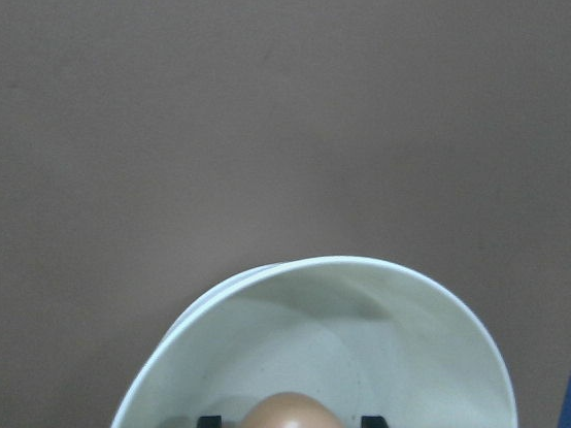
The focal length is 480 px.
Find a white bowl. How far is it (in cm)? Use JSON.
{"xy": [362, 334], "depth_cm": 17.7}
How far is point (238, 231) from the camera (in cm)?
16.7
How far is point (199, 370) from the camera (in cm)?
16.2
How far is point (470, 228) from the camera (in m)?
0.190
